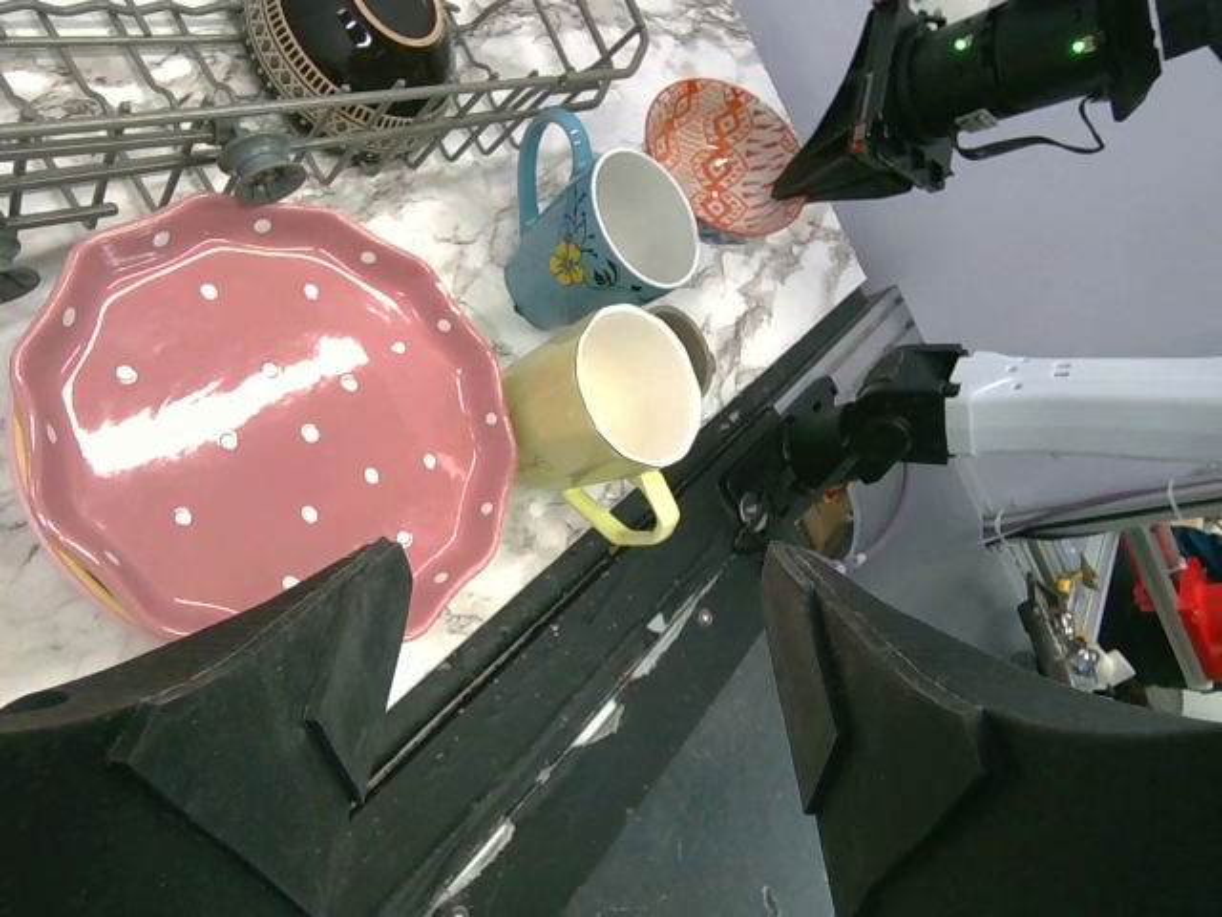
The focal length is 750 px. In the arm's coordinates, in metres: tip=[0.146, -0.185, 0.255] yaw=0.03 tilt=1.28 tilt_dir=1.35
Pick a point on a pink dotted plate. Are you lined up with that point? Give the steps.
Pink dotted plate: at (256, 392)
Spot straight below the gripper: (239, 644)
Error right in the image ≈ -0.021 m, ignoring height (the point only appears right of the landing spot because of the viewpoint)
Error up in the image ≈ 0.097 m
Image right, in the arm's axes = (cos(yaw), sin(yaw)) = (cos(0.03), sin(0.03)) = (1.000, 0.030)
Image up, in the arm's axes = (-sin(yaw), cos(yaw)) = (-0.030, 1.000)
Move = error right * image right + error up * image up = -0.021 * (1.000, 0.030) + 0.097 * (-0.030, 1.000) = (-0.024, 0.096) m
Goal = tip + move = (0.146, -0.185) + (-0.024, 0.096) = (0.122, -0.089) m
Distance to move = sqrt((-0.024)^2 + 0.096^2) = 0.099 m
Lined up (within 0.02 m)? 0.099 >= 0.02, so no
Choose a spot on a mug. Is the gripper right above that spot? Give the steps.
Mug: at (621, 262)
Spot straight below the gripper: (239, 644)
Error right in the image ≈ 0.130 m
Error up in the image ≈ 0.194 m
Image right, in the arm's axes = (cos(yaw), sin(yaw)) = (cos(0.03), sin(0.03)) = (1.000, 0.030)
Image up, in the arm's axes = (-sin(yaw), cos(yaw)) = (-0.030, 1.000)
Move = error right * image right + error up * image up = 0.130 * (1.000, 0.030) + 0.194 * (-0.030, 1.000) = (0.124, 0.198) m
Goal = tip + move = (0.146, -0.185) + (0.124, 0.198) = (0.270, 0.013) m
Distance to move = sqrt(0.124^2 + 0.198^2) = 0.234 m
Lined up (within 0.02 m)? 0.234 >= 0.02, so no
